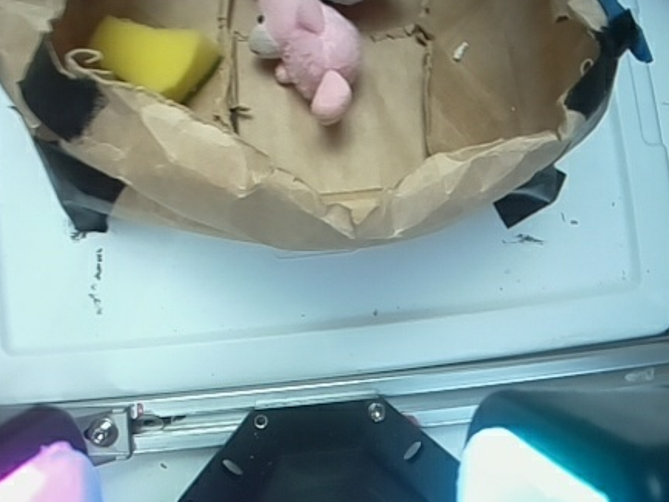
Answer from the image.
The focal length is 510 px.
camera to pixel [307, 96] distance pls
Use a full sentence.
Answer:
Pixel [307, 96] sits 26.6 cm from the camera.
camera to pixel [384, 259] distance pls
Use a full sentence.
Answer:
Pixel [384, 259] sits 28.8 cm from the camera.
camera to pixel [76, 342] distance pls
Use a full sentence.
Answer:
Pixel [76, 342] sits 26.5 cm from the camera.
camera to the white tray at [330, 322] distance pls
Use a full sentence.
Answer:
The white tray at [330, 322] sits 28.2 cm from the camera.
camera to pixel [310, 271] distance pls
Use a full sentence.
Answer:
Pixel [310, 271] sits 28.3 cm from the camera.
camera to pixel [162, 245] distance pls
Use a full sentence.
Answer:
Pixel [162, 245] sits 27.4 cm from the camera.
